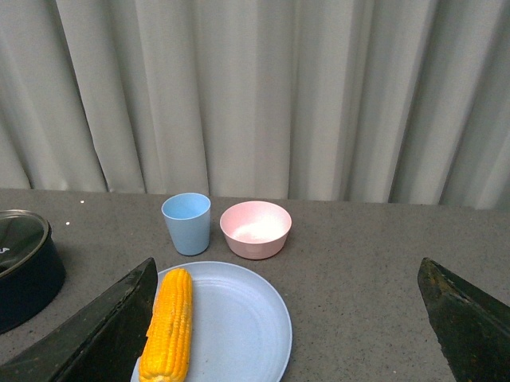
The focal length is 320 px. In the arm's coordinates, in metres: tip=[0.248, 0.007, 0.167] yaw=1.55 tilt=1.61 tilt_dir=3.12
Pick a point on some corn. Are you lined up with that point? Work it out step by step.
Corn: at (165, 356)
Going straight down, the gripper lands: below the picture
Gap right in the picture ≈ -0.107 m
Gap up in the picture ≈ 0.129 m
Picture right, in the arm's axes = (cos(yaw), sin(yaw)) = (cos(1.55), sin(1.55)) = (0.021, 1.000)
Picture up, in the arm's axes = (-sin(yaw), cos(yaw)) = (-1.000, 0.021)
Move = gap right * picture right + gap up * picture up = -0.107 * (0.021, 1.000) + 0.129 * (-1.000, 0.021) = (-0.131, -0.104) m
Target = tip + move = (0.248, 0.007) + (-0.131, -0.104) = (0.117, -0.097) m
Distance to move = sqrt((-0.131)^2 + (-0.104)^2) = 0.167 m
Lined up (within 0.02 m)? 0.167 >= 0.02, so no
